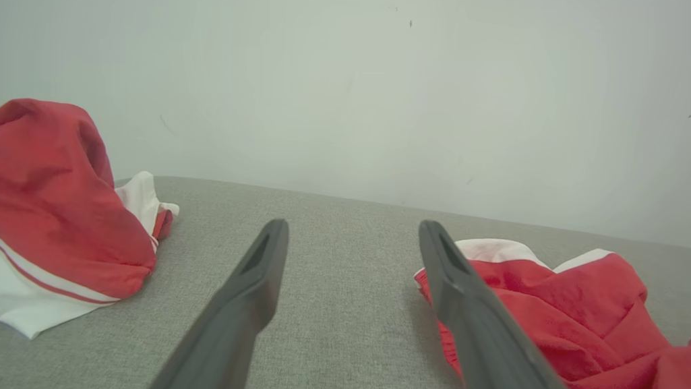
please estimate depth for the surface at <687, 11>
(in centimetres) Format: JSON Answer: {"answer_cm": 55.1}
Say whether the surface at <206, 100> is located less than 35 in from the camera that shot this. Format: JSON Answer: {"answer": true}
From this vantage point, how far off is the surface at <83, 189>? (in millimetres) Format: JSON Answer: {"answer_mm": 219}
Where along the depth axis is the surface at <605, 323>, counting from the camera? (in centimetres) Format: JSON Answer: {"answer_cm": 22.4}
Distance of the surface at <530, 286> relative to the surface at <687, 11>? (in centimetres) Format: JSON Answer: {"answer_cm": 65.5}
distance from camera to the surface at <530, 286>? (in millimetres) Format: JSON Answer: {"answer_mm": 266}
